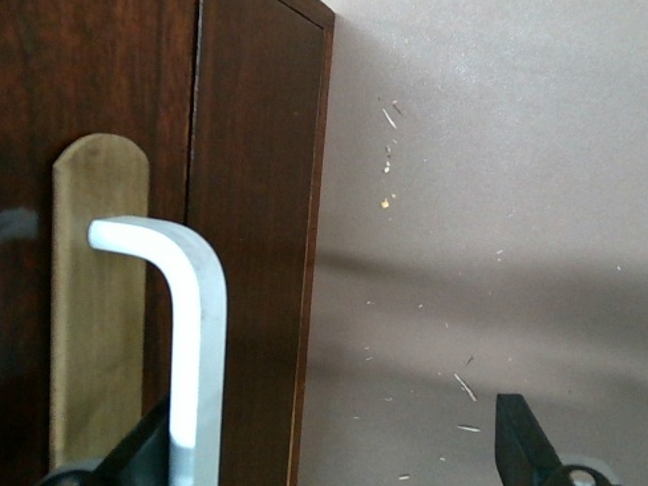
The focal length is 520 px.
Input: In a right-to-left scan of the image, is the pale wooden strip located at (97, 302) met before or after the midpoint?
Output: After
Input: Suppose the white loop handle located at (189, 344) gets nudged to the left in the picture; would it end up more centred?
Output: No
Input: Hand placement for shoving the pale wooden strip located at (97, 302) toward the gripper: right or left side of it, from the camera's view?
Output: Left
